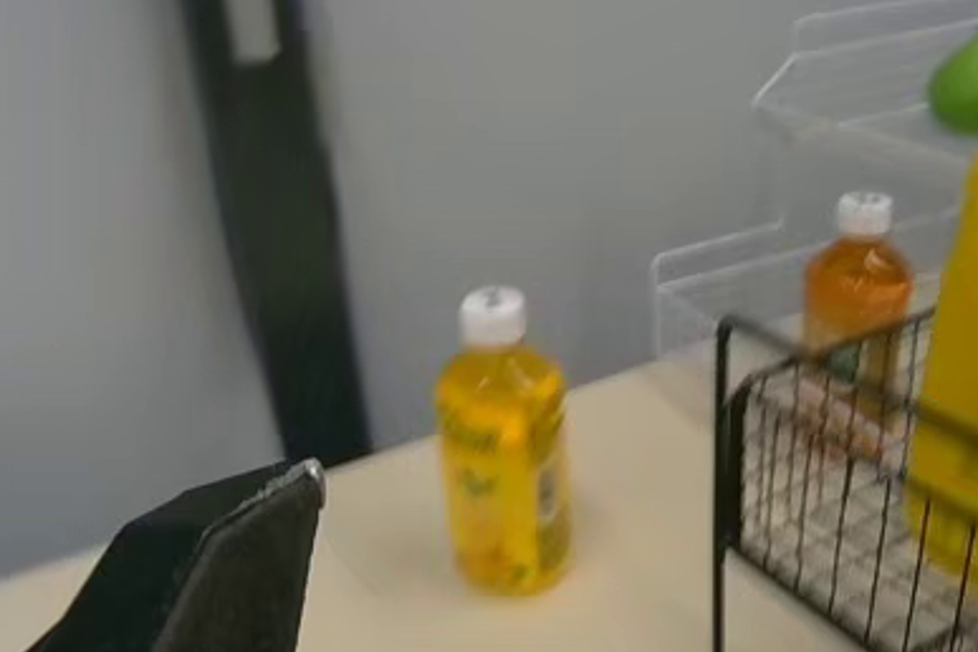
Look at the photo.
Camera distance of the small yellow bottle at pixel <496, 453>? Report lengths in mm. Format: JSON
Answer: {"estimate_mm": 473}
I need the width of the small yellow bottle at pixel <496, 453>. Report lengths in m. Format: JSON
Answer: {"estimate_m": 0.060}
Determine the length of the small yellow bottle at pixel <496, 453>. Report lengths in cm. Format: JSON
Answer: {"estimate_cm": 15.9}
